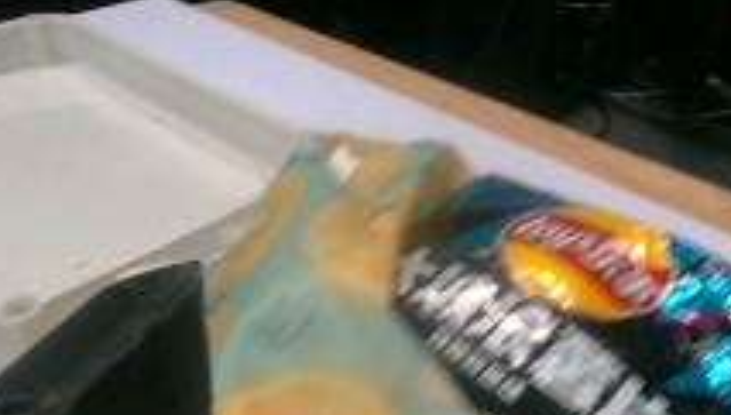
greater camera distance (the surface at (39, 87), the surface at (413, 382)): The surface at (39, 87)
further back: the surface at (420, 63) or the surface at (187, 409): The surface at (420, 63)
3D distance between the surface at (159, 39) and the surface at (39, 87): 4.8 inches
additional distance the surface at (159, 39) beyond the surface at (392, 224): 16.6 inches
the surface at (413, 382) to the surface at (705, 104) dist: 80.6 inches
